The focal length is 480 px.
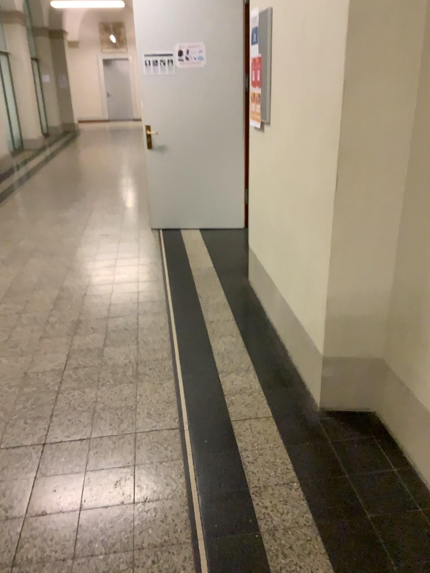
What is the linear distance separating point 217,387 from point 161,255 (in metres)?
2.15

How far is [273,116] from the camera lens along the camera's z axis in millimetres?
2705

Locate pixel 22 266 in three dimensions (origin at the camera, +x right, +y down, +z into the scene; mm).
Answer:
(-1695, -123, 4238)

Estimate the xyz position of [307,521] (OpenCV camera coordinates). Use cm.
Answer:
(33, 87, 173)

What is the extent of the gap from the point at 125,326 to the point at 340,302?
1.55 m

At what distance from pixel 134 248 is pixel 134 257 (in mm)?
238

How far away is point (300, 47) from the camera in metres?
2.20

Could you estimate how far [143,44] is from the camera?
15.1 feet

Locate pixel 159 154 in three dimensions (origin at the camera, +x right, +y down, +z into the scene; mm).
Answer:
(-565, -1293, 4922)

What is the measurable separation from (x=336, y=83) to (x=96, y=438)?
1800 millimetres

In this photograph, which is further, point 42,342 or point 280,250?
point 42,342

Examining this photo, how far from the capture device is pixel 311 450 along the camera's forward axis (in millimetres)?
2061

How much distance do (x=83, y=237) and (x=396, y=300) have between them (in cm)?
360

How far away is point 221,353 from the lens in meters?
2.81

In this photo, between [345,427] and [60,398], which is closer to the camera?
[345,427]

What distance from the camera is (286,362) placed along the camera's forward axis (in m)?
2.72

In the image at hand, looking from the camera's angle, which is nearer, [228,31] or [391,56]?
[391,56]

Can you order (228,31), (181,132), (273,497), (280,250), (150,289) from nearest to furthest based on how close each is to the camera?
(273,497), (280,250), (150,289), (228,31), (181,132)

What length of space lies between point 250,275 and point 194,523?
221 centimetres

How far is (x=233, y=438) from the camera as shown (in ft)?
7.03

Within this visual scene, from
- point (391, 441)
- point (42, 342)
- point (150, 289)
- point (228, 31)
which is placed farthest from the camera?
point (228, 31)

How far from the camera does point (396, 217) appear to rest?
76.3 inches

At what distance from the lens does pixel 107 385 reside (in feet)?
8.35
